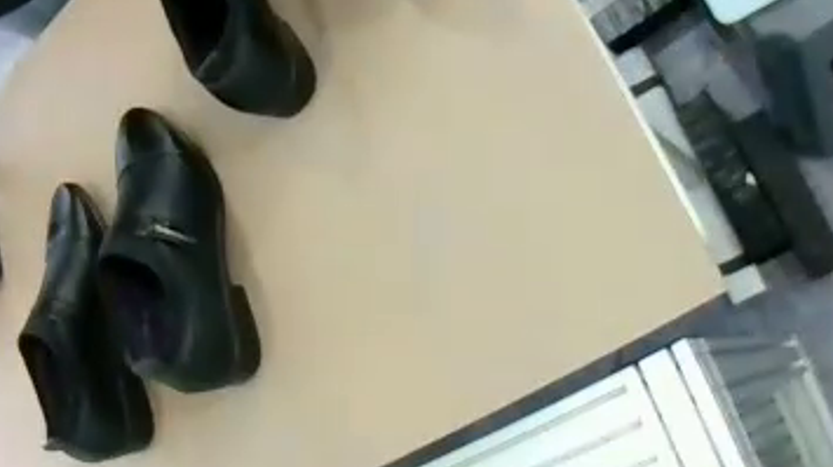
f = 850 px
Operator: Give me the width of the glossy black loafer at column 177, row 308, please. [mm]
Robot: Somewhere near 106mm.
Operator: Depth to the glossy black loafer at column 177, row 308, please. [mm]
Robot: The glossy black loafer at column 177, row 308 sits about 618mm away.
